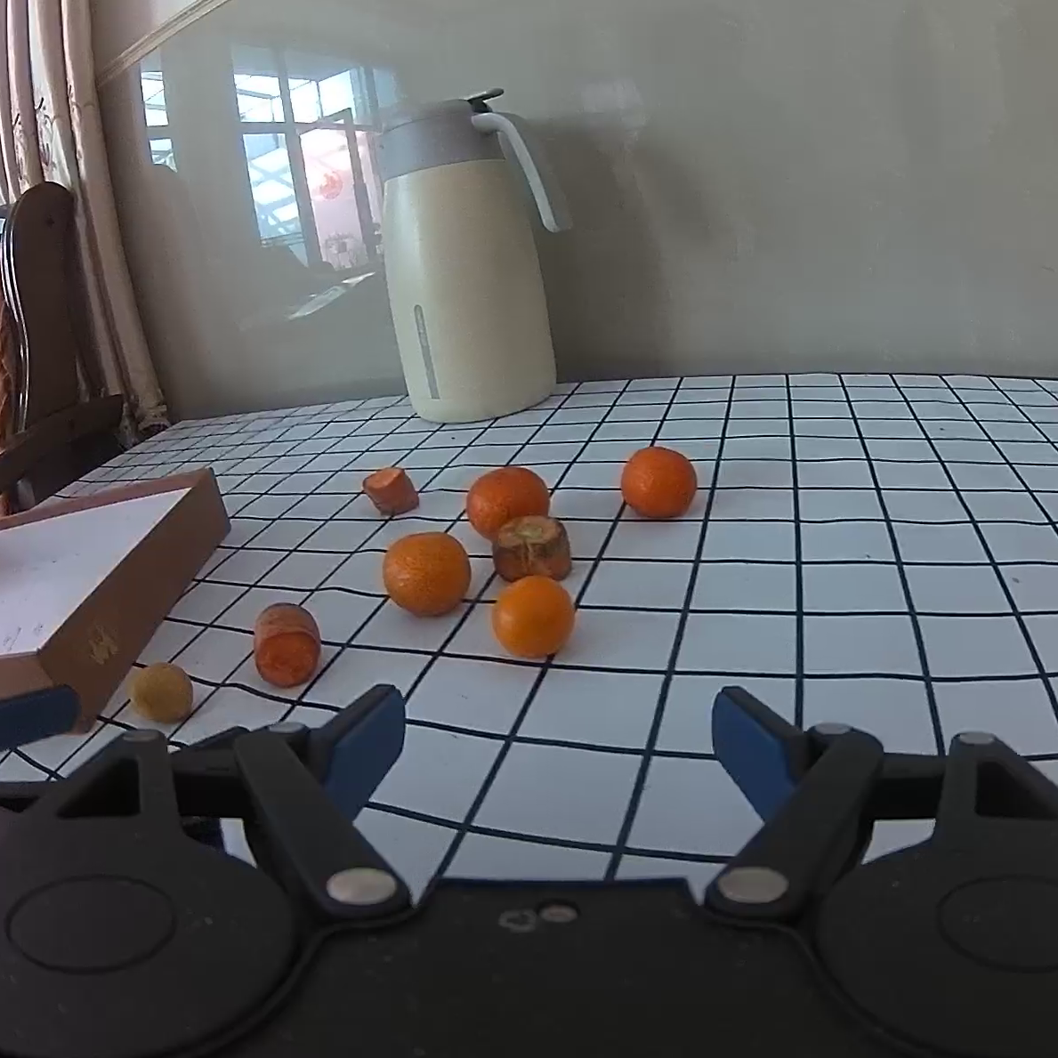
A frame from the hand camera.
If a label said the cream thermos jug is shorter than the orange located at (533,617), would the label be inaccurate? Yes
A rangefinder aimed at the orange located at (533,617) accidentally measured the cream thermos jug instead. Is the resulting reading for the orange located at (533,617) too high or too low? Too high
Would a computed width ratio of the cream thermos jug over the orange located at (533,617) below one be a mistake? Yes
